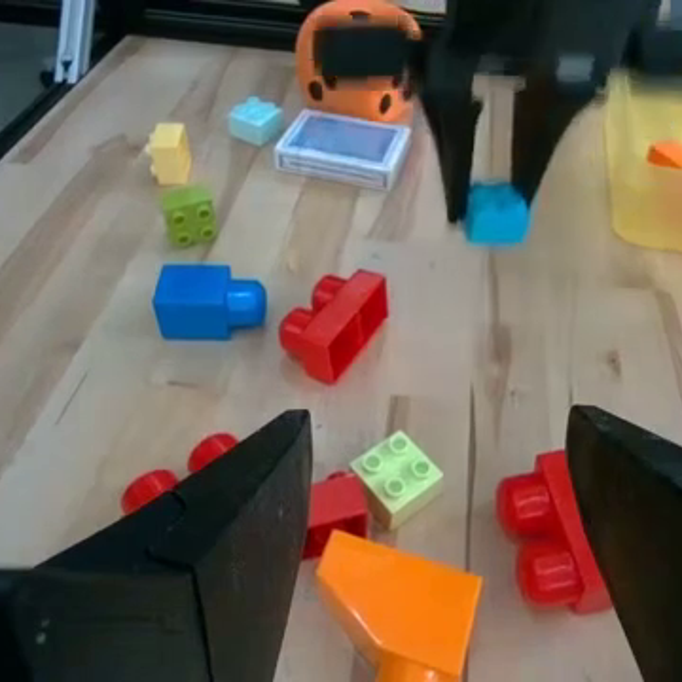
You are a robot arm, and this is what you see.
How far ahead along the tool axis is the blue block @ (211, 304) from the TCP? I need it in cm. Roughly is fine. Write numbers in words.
twenty-two centimetres
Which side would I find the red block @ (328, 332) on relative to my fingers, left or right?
left
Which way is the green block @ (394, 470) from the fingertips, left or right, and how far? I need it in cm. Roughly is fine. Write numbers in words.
left one centimetre
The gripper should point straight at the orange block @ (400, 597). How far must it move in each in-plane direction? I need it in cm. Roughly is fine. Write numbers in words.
left one centimetre, down twelve centimetres
